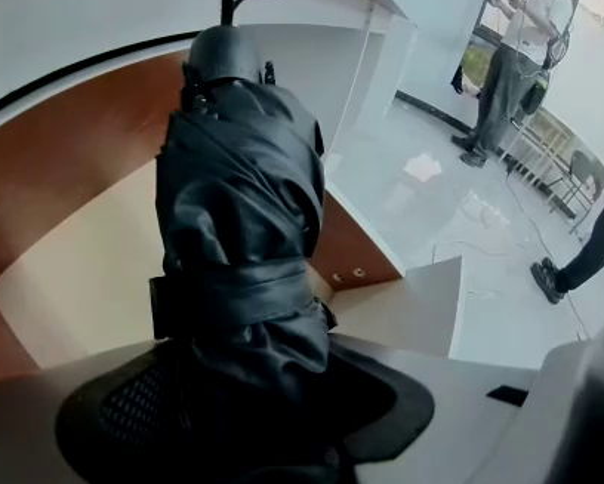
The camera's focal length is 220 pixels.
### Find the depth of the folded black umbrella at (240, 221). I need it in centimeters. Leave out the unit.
7.7

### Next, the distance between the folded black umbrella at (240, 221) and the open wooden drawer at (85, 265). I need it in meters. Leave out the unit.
0.177

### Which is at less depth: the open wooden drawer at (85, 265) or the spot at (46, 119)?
spot at (46, 119)

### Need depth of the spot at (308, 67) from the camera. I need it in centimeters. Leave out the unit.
53.2

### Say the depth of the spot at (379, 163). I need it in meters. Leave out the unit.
1.270

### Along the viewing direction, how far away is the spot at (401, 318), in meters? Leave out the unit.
0.183

